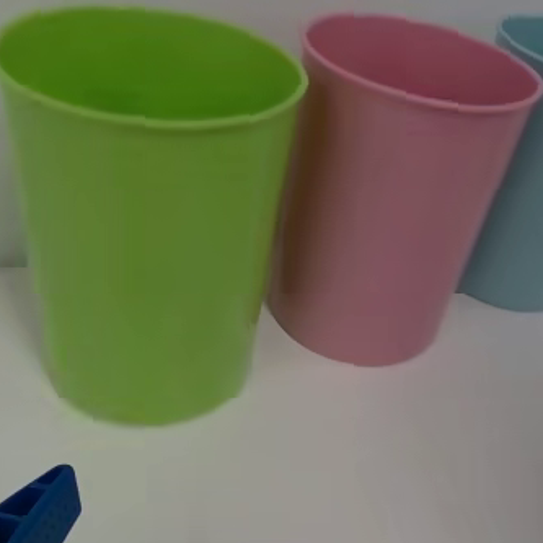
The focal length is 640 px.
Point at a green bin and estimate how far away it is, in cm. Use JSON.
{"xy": [150, 209], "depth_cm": 31.9}
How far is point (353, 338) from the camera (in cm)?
49.0
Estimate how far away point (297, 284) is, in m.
0.49
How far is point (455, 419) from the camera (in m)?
0.48
